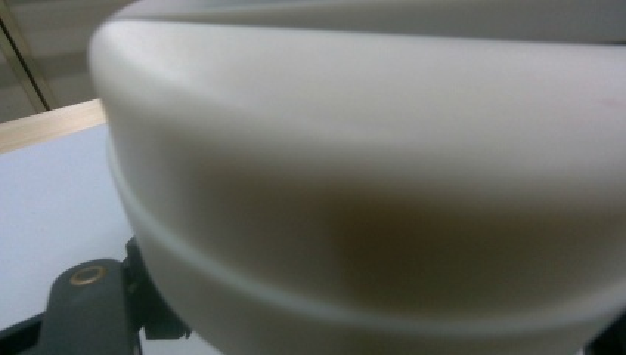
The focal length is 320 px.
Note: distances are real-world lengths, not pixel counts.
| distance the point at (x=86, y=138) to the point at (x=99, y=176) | 51 mm |
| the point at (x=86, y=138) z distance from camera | 225 mm |
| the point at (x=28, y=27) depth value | 1001 mm |
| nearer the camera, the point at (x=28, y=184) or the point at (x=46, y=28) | the point at (x=28, y=184) |
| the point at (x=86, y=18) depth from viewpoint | 1094 mm |
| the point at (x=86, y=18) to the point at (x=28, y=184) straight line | 1228 mm |
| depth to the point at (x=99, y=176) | 194 mm |
